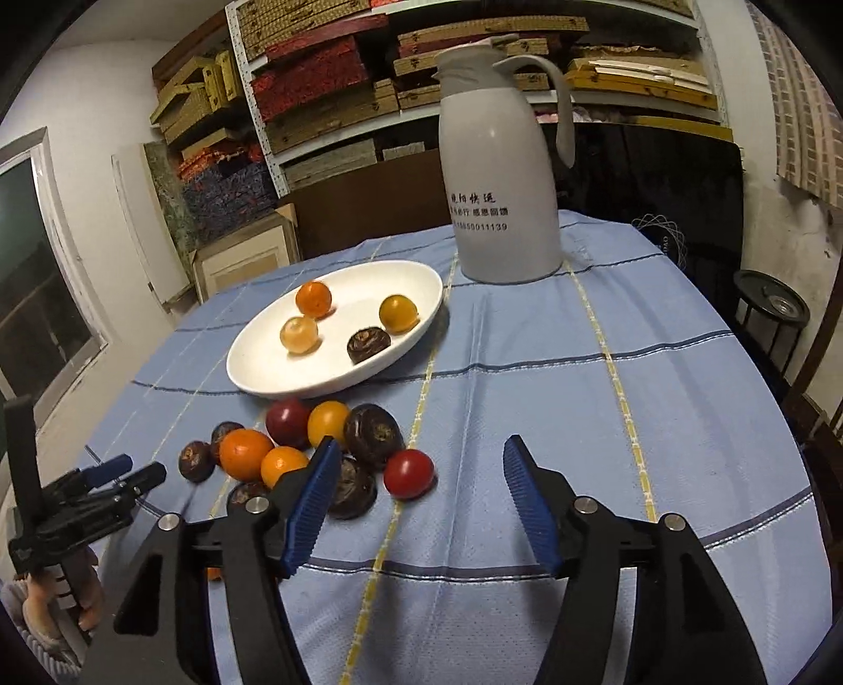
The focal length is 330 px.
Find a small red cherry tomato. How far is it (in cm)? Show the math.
Location: (408, 472)
Opposite edges: (384, 486), (433, 462)
Size in the image = √((433 - 384)² + (486 - 462)²) = 55 px
Actual size ≈ 3.2 cm
Depth = focal length × actual size / size in the image = 330 × 3.2 / 55 = 19.2 cm
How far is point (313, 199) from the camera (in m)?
1.10
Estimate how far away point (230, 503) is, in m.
0.18
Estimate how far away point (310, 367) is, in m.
0.32
